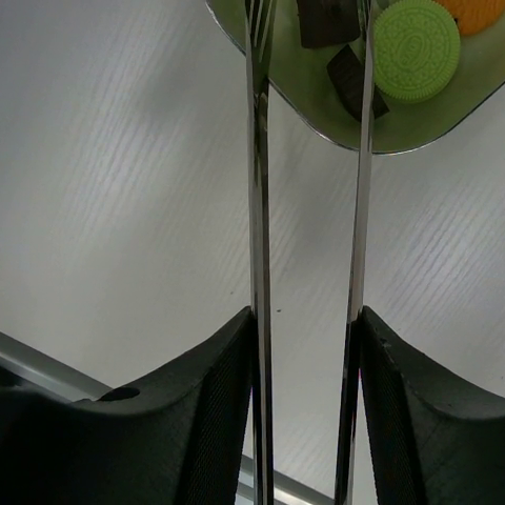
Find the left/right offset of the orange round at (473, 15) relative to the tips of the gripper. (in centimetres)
7.6 cm right
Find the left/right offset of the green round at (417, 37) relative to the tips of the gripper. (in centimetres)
5.0 cm right
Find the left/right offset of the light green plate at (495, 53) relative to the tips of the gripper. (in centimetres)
8.6 cm right
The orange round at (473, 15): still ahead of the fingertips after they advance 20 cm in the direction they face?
no
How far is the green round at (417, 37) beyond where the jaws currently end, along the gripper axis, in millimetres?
roughly 114 mm
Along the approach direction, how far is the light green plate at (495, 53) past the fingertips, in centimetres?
roughly 11.1 cm
